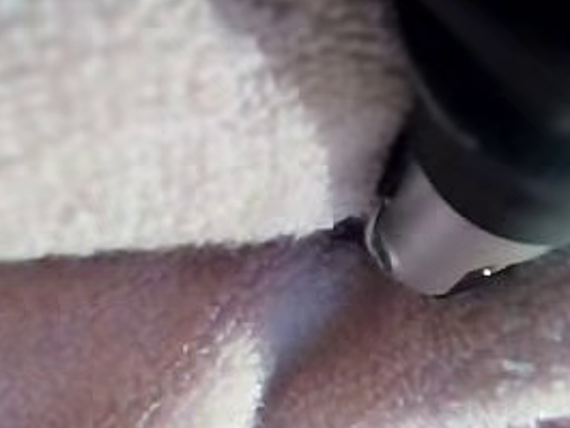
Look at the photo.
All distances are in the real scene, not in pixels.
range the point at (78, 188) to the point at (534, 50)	5.9 centimetres
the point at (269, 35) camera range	8.3 centimetres
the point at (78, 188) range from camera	8.8 centimetres
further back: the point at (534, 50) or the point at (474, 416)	The point at (474, 416)
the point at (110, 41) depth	7.9 centimetres
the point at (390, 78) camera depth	8.5 centimetres
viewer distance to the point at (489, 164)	7.7 centimetres
